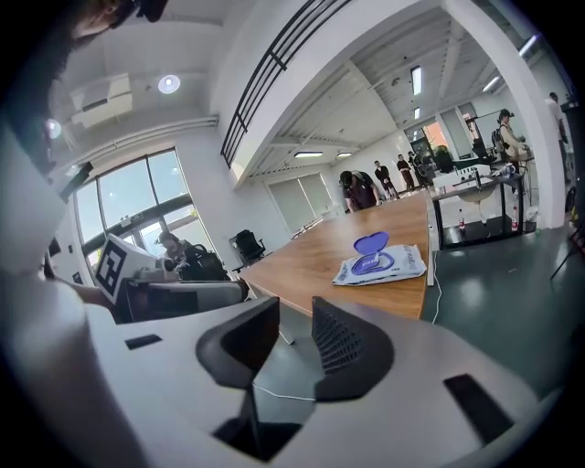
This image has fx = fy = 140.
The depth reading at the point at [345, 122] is 2.8 metres.
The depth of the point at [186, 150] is 3.1 metres.
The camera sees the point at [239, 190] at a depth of 4.0 metres.
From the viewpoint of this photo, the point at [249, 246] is 3.5 metres away.
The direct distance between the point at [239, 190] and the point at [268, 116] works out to 2.5 metres.
